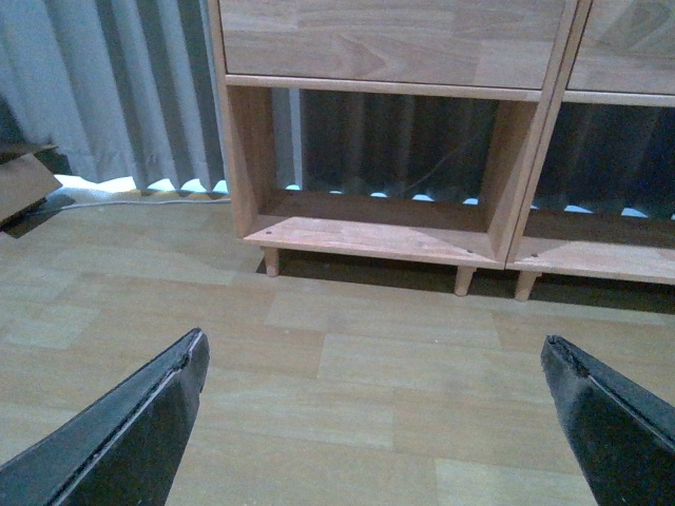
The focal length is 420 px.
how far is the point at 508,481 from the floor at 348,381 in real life Around 0.299 m
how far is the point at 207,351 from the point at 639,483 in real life Around 0.091 m
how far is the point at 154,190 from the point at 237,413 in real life Around 0.924 m
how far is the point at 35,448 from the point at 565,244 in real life Around 1.076 m
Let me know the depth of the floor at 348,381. Around 0.772 m
